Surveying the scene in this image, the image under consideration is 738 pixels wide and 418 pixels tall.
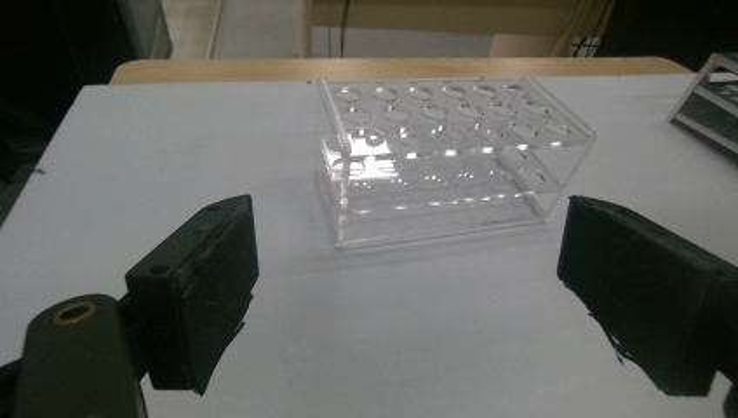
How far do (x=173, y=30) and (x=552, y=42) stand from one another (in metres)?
2.015

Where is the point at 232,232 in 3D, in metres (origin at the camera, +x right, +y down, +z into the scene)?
(-0.029, 0.005, 0.080)

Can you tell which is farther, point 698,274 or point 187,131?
point 187,131

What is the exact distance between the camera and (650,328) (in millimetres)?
73

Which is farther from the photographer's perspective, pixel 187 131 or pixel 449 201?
pixel 187 131

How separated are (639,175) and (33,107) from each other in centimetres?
147.3

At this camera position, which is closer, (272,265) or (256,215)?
(272,265)

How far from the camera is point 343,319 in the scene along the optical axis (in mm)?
200

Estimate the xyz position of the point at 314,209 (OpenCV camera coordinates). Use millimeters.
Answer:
(-37, 0, 256)

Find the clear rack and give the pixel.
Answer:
[444, 148]

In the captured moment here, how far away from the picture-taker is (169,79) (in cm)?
39.9

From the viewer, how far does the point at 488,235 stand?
10.11 inches

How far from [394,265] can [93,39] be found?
4.242 feet

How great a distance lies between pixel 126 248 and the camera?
21.8 cm

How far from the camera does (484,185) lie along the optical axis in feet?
0.770

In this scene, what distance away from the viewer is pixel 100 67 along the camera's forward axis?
44.60 inches

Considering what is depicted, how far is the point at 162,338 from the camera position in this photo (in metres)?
0.064

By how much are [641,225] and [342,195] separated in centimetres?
14.5
